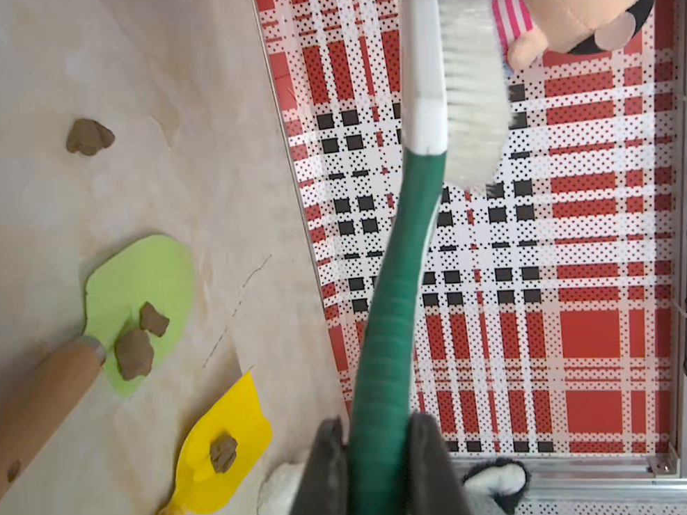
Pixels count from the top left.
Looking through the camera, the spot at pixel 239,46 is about 450 millimetres away.
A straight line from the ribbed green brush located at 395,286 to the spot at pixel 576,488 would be 718 millimetres long.
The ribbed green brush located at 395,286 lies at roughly 99 millimetres from the camera.
